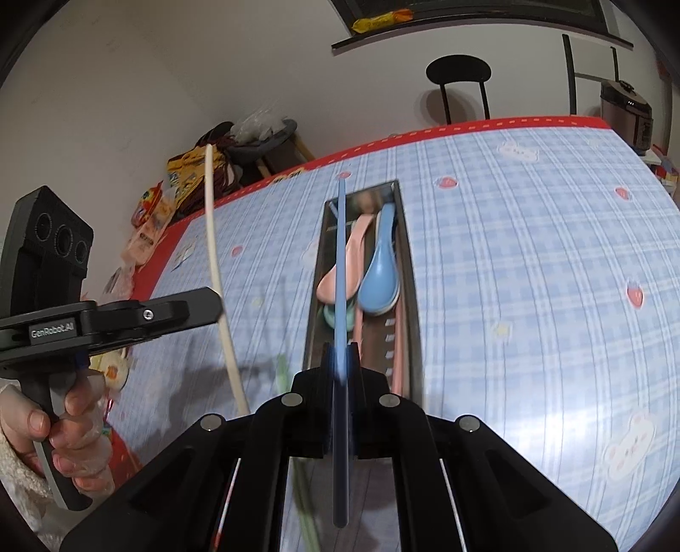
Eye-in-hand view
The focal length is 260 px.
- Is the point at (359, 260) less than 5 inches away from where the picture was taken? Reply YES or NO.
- NO
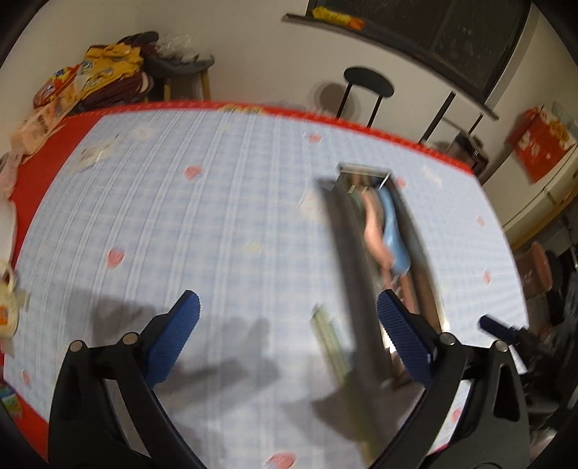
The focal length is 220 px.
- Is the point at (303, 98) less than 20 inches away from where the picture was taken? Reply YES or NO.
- NO
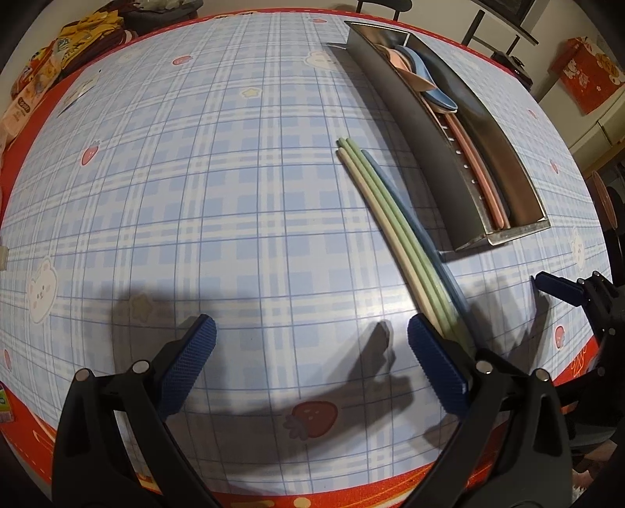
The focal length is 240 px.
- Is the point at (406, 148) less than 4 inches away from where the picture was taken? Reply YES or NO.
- NO
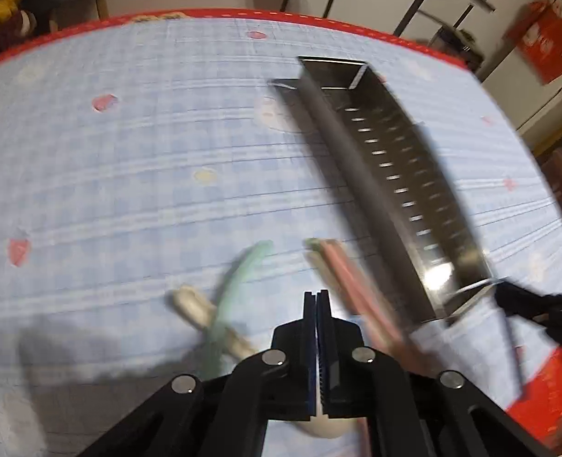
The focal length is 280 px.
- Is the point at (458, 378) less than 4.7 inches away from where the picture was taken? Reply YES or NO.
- YES
